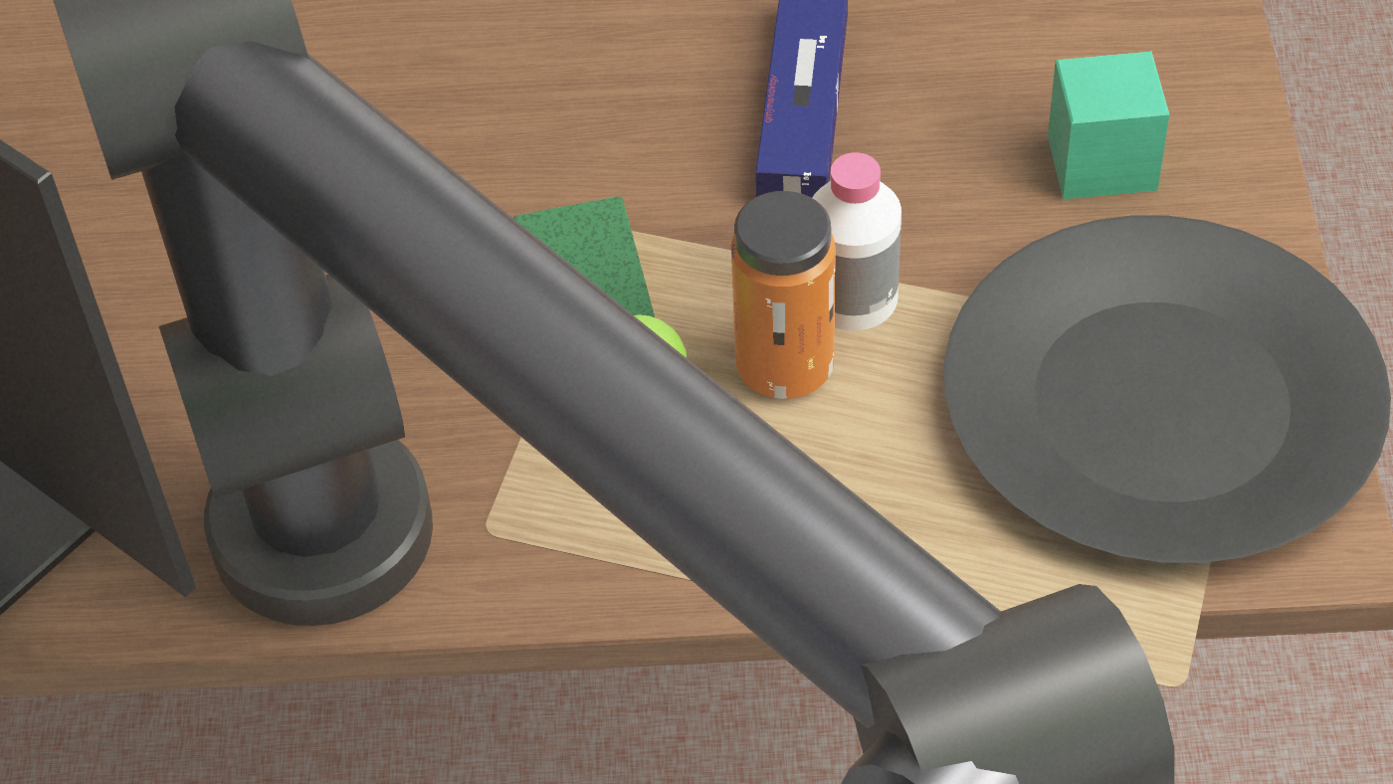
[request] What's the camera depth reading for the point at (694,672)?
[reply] 2.43 m
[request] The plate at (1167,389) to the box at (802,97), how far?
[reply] 0.32 m
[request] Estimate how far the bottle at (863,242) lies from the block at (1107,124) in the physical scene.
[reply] 0.19 m
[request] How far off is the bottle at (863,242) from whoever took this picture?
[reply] 1.55 m
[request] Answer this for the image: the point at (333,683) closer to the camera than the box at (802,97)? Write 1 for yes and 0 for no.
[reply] 0
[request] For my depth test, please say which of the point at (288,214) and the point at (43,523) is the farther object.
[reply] the point at (43,523)
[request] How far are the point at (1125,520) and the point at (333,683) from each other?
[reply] 1.13 m
